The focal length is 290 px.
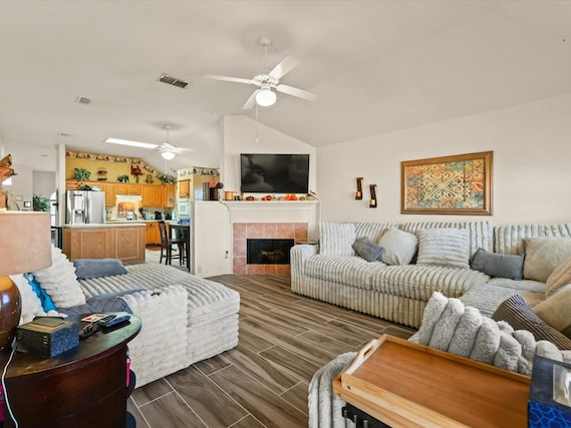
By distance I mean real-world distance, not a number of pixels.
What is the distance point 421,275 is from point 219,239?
334 cm

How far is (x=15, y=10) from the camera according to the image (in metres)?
2.33

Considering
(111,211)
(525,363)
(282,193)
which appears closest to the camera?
(525,363)

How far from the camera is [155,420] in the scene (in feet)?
5.35

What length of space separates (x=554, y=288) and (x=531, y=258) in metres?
1.10

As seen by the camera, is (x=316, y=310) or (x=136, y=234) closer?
(x=316, y=310)

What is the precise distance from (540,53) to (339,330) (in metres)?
3.17

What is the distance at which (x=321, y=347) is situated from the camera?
2.51 meters

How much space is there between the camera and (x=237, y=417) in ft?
5.49

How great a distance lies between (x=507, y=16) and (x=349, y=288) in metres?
2.91

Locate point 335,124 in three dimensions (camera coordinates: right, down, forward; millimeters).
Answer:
(784, -1412, 4607)

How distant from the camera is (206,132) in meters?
6.04

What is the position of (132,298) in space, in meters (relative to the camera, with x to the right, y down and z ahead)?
(-1.01, 0.55, 1.86)

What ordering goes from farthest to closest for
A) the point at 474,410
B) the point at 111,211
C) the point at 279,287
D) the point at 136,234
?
the point at 111,211
the point at 136,234
the point at 279,287
the point at 474,410

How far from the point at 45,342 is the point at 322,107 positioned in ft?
13.4

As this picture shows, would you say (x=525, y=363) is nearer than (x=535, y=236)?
Yes

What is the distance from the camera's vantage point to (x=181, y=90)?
4.04 m

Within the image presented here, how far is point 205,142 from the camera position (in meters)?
6.46

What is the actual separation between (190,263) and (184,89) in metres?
2.84

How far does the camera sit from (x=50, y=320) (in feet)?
3.81

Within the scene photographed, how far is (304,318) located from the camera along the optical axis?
10.4 ft

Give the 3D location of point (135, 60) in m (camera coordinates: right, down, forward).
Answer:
(-1.69, -1.73, 3.19)

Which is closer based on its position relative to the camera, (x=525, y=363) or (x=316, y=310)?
(x=525, y=363)
